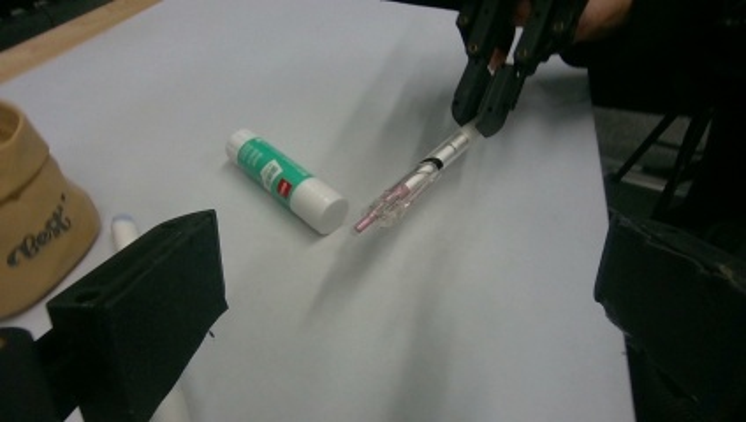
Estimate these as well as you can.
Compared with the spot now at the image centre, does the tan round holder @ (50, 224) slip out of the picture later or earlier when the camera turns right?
earlier
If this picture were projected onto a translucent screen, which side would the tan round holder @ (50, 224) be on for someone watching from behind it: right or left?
right
